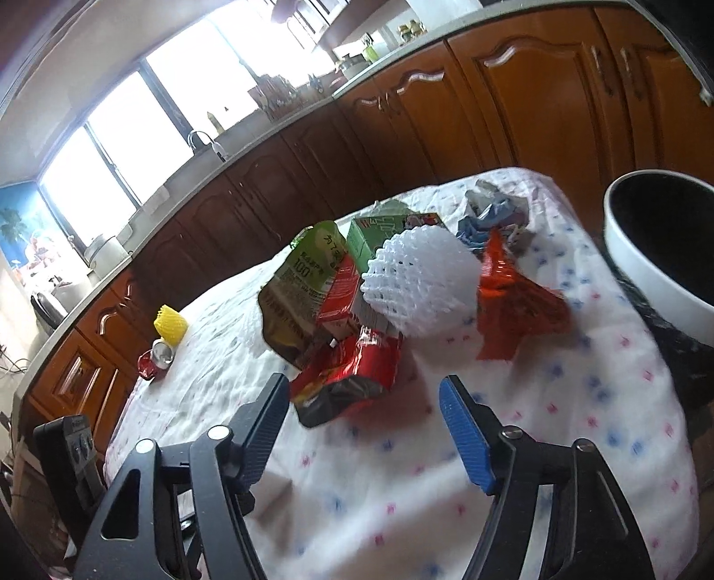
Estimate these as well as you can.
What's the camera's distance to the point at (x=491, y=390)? About 140 millimeters from the camera.
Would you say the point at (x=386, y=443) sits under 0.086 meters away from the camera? no
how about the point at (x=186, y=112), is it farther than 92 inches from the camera no
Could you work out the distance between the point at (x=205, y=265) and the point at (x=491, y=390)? About 1506 millimeters, straight-line.
